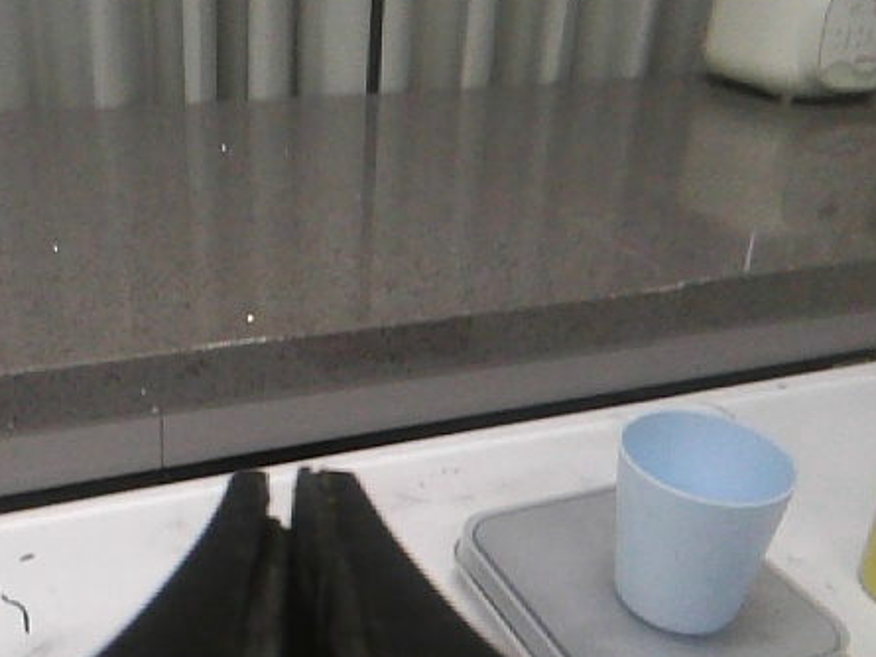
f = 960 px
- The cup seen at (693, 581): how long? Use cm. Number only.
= 10.2
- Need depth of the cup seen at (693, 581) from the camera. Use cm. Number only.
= 43.3
